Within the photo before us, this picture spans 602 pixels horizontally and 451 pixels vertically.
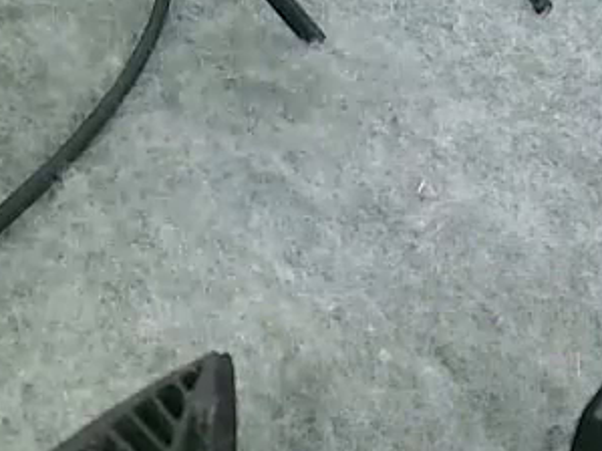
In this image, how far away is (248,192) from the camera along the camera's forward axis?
188mm

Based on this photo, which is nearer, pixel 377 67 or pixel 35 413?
pixel 35 413

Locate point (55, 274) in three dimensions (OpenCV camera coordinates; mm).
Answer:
(-46, 9, 171)

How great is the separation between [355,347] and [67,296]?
56 millimetres

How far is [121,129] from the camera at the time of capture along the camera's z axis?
0.19 meters

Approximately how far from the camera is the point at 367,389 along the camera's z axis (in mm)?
177

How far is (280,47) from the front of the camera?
20.4 centimetres

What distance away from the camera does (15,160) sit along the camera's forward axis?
17.7cm

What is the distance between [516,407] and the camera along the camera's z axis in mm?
184

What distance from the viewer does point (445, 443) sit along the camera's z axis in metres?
0.18

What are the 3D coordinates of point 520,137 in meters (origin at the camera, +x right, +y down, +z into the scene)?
(0.051, -0.020, 0.211)

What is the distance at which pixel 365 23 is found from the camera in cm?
21.3

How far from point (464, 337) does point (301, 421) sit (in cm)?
4.0

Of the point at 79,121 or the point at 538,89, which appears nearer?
the point at 79,121

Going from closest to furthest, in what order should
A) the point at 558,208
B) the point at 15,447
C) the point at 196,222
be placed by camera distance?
1. the point at 15,447
2. the point at 196,222
3. the point at 558,208

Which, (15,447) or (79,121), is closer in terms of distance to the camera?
(15,447)

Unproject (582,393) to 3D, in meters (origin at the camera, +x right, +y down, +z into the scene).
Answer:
(0.059, 0.035, 0.189)

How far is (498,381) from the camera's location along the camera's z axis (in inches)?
7.29

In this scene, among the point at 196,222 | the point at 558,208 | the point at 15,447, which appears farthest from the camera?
the point at 558,208

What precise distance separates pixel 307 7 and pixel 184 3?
2.9 centimetres

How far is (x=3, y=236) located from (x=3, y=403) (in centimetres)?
3.1

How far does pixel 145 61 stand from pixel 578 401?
0.378 feet
